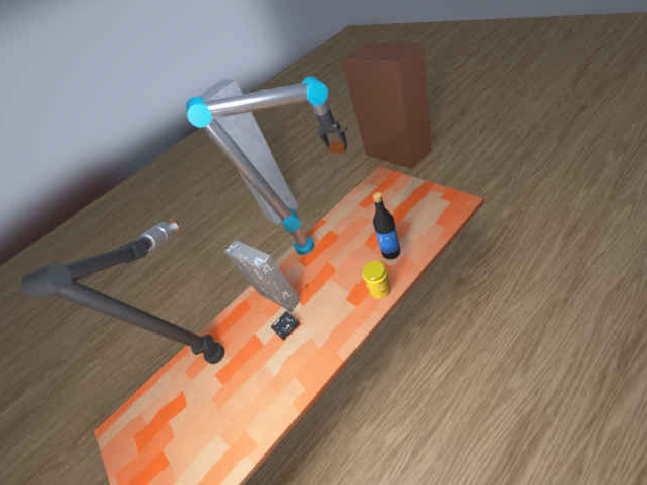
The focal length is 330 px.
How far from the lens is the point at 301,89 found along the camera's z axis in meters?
1.004

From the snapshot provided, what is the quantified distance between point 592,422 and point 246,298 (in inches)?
62.56

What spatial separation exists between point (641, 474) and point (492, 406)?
53.5 cm

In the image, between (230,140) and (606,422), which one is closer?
(230,140)

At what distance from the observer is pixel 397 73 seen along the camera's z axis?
230.5 cm

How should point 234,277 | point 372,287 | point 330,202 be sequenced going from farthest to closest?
point 330,202
point 234,277
point 372,287

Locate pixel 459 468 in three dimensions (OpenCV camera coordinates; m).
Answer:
(0.606, 1.004, 1.459)

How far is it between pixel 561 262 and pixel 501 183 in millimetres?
780

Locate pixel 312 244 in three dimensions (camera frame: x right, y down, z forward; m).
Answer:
(-0.049, 0.008, 1.421)

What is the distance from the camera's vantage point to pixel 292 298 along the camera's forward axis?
48.44 inches

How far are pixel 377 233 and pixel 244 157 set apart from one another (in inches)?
20.81

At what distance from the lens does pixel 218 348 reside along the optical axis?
3.956 feet

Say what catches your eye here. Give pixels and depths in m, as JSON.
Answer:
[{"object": "bottle", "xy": [385, 230], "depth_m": 1.149}, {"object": "box", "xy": [263, 275], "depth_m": 1.080}, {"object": "jar", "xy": [377, 280], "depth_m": 1.091}]

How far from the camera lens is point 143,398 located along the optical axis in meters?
1.206

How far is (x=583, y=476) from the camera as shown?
1324mm

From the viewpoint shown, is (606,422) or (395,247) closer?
(395,247)

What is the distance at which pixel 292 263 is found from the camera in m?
1.419

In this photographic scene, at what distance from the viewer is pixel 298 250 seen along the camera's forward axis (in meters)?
1.413
